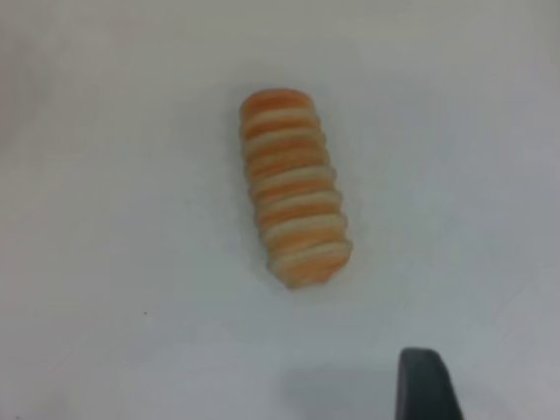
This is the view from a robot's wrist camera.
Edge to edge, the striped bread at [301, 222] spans 61 millimeters.
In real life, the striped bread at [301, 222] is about 146 millimeters long.
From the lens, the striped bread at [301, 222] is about 410 millimeters away.
